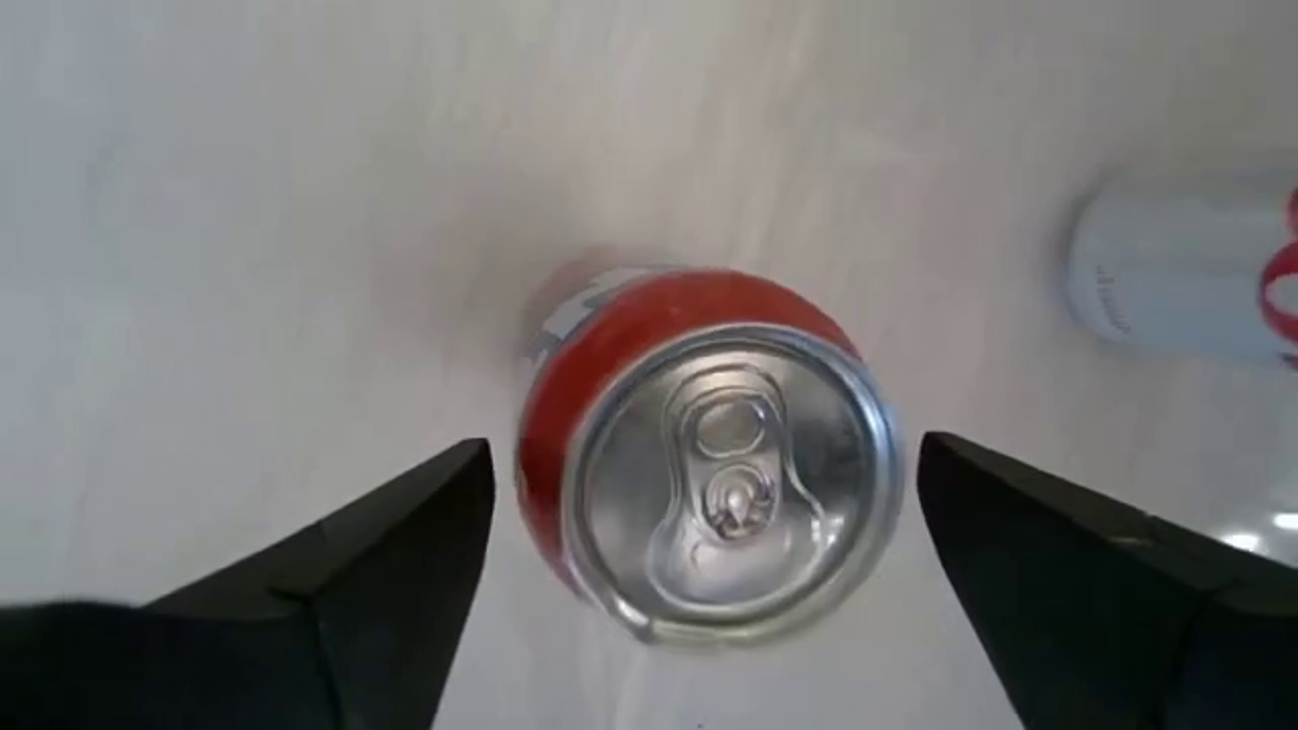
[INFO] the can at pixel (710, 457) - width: 6.3 centimetres
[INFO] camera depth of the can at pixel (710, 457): 10.1 centimetres
